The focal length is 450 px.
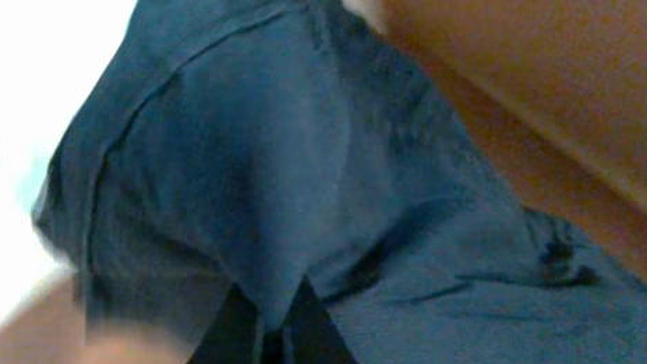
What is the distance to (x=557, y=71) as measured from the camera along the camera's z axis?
1.508 ft

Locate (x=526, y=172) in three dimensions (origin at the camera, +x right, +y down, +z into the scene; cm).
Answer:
(20.6, -1.0, 49.0)

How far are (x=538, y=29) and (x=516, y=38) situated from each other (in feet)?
0.095

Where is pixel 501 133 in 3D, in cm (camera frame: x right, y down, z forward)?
(19.0, -5.2, 51.4)

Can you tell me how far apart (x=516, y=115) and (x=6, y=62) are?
0.505 metres

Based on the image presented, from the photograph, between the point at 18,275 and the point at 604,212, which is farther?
the point at 18,275

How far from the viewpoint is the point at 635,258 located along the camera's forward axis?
43.8 cm

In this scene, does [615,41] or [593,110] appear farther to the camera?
[593,110]

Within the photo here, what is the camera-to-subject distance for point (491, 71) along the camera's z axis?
53.0cm

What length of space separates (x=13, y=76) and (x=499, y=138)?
0.482m

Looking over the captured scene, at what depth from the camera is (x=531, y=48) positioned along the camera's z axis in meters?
0.465

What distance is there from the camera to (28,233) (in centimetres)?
49.7

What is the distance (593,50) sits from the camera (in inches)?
16.28

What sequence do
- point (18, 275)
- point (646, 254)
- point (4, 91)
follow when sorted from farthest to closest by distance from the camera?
point (18, 275) → point (646, 254) → point (4, 91)

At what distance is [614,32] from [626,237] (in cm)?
18.7

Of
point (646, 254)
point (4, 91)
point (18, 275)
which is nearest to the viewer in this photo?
point (4, 91)

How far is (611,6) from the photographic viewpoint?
1.229 feet

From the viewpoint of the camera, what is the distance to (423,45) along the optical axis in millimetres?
584

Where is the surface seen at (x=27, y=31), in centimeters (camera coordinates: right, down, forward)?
(-24.5, -12.5, 35.0)

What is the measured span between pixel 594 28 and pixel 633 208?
0.177m

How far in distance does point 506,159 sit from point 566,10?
0.152m

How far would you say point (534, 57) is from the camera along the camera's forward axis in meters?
0.470

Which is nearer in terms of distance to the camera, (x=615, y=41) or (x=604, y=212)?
(x=615, y=41)
